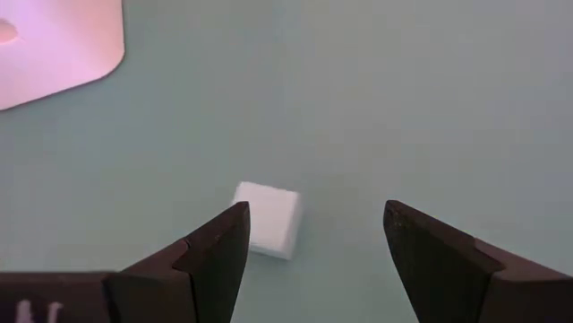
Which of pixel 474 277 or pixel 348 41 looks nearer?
pixel 474 277

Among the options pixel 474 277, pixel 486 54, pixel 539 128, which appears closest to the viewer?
pixel 474 277

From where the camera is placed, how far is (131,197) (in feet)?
0.607

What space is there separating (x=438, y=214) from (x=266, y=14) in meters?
0.200

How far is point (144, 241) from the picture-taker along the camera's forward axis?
171mm

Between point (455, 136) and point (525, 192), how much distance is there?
0.150 feet

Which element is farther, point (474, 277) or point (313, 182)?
point (313, 182)

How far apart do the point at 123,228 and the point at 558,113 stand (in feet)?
0.891

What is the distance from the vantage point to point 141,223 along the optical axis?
17.6cm

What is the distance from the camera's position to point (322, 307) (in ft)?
0.472

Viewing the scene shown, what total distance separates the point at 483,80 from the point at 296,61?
0.126m

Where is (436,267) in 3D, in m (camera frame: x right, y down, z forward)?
(0.038, 0.027, 0.074)

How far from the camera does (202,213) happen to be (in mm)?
174

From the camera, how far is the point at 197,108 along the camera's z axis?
0.684 ft

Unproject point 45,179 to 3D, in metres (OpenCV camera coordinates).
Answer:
(-0.169, 0.012, 0.200)

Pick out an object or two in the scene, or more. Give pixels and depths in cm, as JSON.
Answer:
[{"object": "mint cube", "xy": [267, 220], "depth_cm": 14.0}]

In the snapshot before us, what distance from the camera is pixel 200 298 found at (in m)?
0.062

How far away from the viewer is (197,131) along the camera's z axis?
7.87 inches
